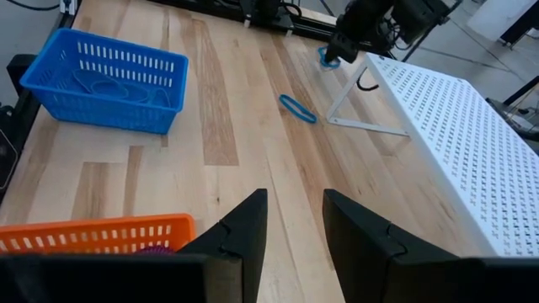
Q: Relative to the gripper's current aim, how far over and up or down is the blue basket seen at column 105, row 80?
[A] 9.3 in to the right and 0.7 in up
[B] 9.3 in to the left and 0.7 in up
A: B
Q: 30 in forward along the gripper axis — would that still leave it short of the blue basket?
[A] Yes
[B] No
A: B
